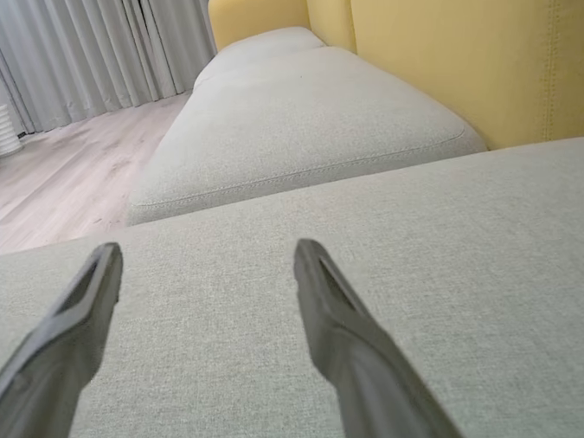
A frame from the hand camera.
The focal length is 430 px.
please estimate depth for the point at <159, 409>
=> approx. 0.227 m
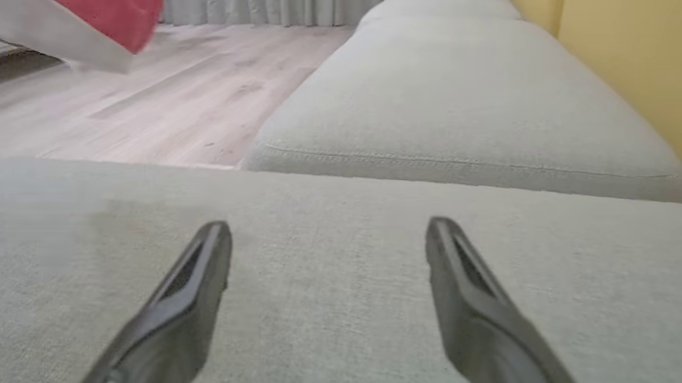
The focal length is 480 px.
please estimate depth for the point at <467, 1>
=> approx. 1.872 m
